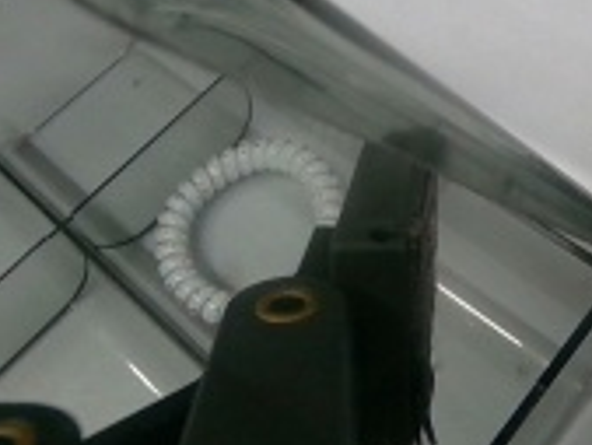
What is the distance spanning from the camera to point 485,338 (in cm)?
17.9

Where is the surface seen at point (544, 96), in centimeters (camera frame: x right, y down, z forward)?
(7.0, -3.6, 20.7)

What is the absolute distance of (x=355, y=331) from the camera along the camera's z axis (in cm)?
7.7

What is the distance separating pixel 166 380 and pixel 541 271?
96 mm

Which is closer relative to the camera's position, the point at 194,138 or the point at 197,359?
the point at 197,359

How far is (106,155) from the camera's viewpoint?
0.242m

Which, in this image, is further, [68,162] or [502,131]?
[68,162]

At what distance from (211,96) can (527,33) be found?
0.322 ft

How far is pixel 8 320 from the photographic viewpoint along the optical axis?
20.7 cm

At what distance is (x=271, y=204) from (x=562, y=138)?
0.082 m

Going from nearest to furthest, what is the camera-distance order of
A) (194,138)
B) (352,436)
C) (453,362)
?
(352,436), (453,362), (194,138)

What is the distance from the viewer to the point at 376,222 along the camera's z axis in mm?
80

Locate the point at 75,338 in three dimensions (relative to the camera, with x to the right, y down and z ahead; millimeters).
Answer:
(-55, 29, 214)

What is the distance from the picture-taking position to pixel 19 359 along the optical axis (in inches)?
8.49

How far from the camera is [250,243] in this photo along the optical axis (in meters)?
0.211

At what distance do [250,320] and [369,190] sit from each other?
0.022m

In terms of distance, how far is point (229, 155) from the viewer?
22.0 centimetres

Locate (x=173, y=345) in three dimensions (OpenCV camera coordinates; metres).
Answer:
(-0.029, 0.030, 0.204)

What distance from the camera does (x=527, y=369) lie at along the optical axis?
17.3cm

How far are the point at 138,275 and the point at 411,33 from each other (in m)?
0.106

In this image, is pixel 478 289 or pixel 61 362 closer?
pixel 478 289

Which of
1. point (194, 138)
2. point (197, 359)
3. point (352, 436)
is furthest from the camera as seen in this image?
point (194, 138)
